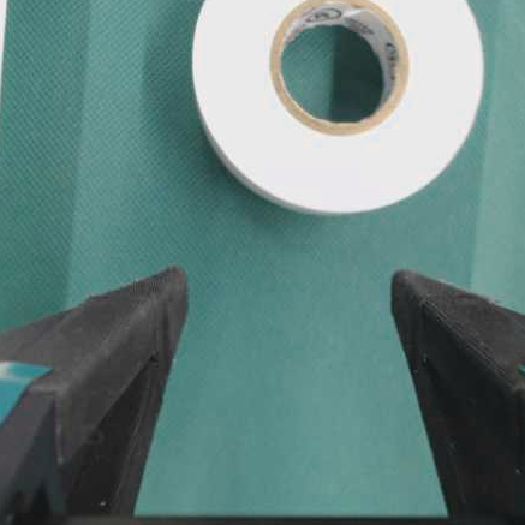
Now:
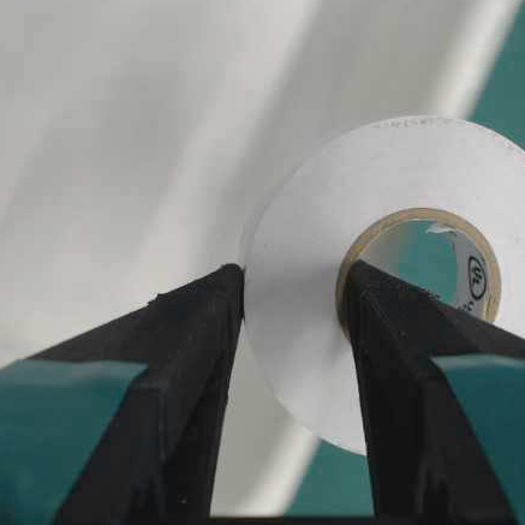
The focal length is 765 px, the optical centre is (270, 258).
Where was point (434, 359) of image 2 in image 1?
on the gripper
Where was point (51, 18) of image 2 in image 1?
out of view
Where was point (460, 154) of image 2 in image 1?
out of view
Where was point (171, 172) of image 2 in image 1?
out of view
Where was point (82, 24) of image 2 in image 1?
out of view
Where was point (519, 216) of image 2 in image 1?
out of view
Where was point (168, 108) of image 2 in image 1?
out of view
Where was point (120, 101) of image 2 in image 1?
out of view
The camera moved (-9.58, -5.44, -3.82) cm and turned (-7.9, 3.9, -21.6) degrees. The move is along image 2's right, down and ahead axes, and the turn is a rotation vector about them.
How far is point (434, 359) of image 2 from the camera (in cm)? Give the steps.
Match in image 1: it moves with the camera, so can't triangulate
Depth by eye ≈ 8.0 cm
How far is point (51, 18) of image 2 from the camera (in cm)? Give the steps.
Match in image 1: out of view, so can't triangulate
Depth by eye ≈ 20.8 cm
